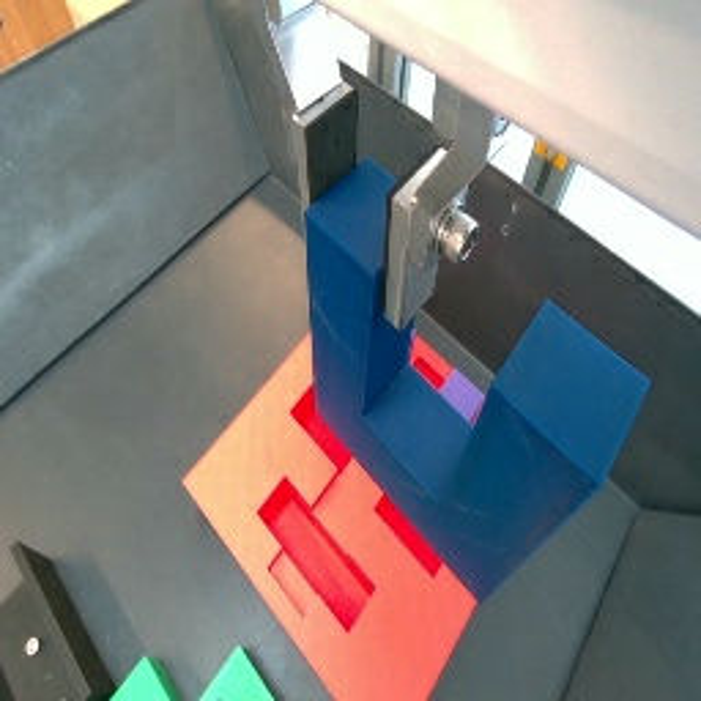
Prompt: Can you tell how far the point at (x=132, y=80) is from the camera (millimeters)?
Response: Approx. 504 mm

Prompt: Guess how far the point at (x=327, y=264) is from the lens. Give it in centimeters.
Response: Approx. 13.9 cm

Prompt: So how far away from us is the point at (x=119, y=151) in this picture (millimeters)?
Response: Approx. 500 mm

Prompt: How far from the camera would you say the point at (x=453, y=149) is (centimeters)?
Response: Approx. 10.3 cm

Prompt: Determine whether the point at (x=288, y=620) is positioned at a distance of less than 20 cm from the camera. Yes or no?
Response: No

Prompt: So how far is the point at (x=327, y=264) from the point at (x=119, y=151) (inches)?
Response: Approx. 18.5 in

